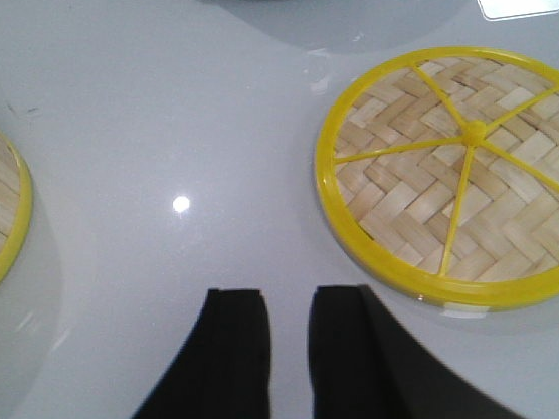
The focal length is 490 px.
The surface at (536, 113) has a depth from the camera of 357 mm.
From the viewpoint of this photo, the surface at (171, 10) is 497 mm away.
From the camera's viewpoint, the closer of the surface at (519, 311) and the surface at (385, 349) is the surface at (385, 349).
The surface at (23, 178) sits 403 mm from the camera.
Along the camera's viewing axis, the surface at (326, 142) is 380 mm out.
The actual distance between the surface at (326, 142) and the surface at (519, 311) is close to 177 mm.
